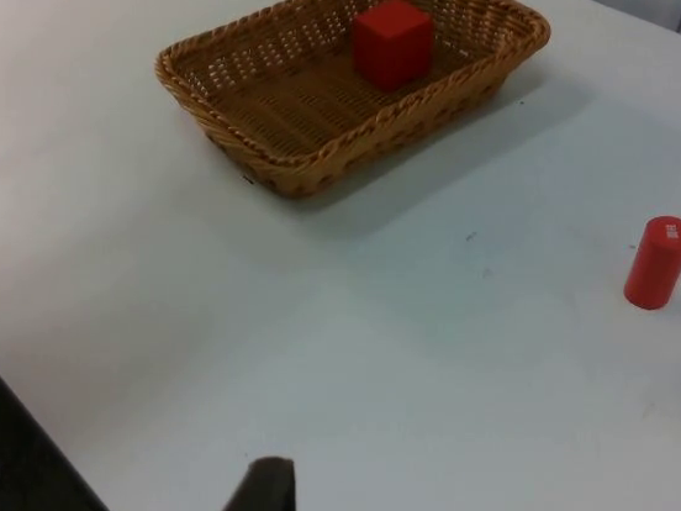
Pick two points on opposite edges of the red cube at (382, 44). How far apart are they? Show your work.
Real span ≈ 6.8 cm
Endpoints: (353, 44), (432, 44)
Span in the image = 432 - 353 = 79 px
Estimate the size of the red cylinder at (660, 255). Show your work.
Real span ≈ 6.5 cm
Endpoints: (642, 308), (675, 217)
Span in the image = sqrt((675 - 642)^2 + (308 - 217)^2) = 97 px
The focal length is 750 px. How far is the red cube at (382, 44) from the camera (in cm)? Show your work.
Depth = focal length * real span / span in the image = 750 * 6.8 / 79 = 64.6 cm
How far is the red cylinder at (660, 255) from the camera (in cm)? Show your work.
Depth = focal length * real span / span in the image = 750 * 6.5 / 97 = 50.3 cm
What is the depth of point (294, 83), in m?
0.676
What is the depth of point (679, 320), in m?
0.497
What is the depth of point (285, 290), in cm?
52.9
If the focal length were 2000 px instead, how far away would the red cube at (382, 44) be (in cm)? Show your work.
Depth = focal length * real span / span in the image = 2000 * 6.8 / 79 = 172.2 cm
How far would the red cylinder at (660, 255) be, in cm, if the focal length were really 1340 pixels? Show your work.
Depth = focal length * real span / span in the image = 1340 * 6.5 / 97 = 89.8 cm
